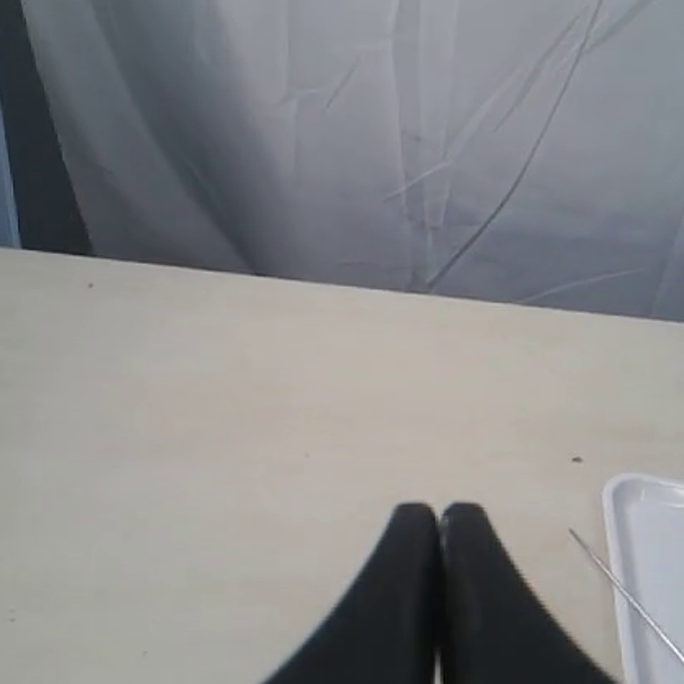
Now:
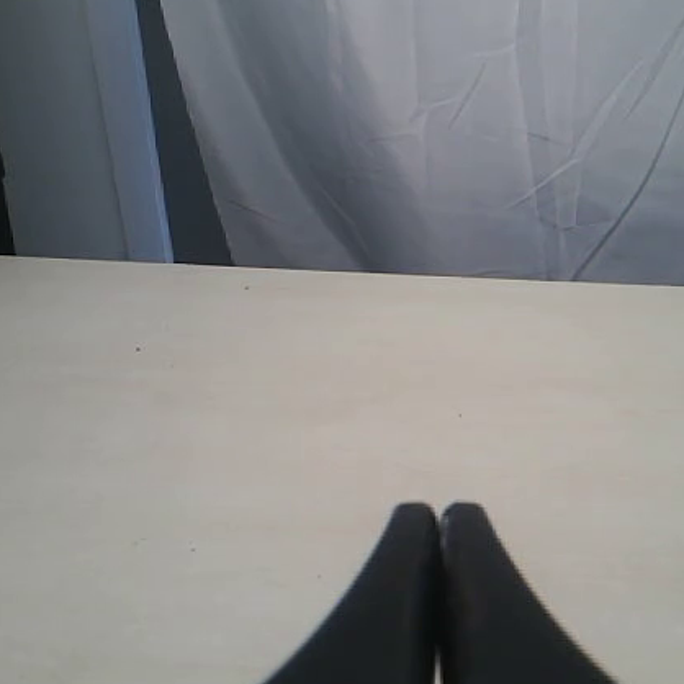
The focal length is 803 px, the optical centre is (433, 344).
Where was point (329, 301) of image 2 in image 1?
[180, 307]
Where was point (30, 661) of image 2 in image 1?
out of view
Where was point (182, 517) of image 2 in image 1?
out of view
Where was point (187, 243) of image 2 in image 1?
[31, 192]
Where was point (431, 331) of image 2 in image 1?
[285, 350]
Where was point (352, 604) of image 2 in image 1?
on the gripper
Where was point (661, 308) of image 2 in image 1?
[514, 333]
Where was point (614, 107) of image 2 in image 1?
[488, 115]
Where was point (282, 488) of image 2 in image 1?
[111, 544]
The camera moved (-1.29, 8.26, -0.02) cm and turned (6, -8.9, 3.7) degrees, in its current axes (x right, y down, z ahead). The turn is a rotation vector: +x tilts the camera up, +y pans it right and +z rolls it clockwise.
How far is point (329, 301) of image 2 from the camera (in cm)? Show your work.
Match in image 1: (180, 307)
Lens distortion: small
With the camera's turn undone = (180, 307) rotated by (-6, 8.9, -3.7) degrees = (312, 403)
Shift in y = 403 - 301 = 102 px
Pixels from centre = 403 - 344 = 59 px
Depth = (focal length * move down - pixels from centre * move ahead) / shift = (803 * 8.26 - 59 * (-0.02)) / 102 = (6632.78 - (-1.18)) / 102 = 6633.96 / 102 = 65.0 cm
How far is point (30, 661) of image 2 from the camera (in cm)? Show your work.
Match in image 1: out of view, so can't triangulate
Depth by eye ~ 33.4 cm
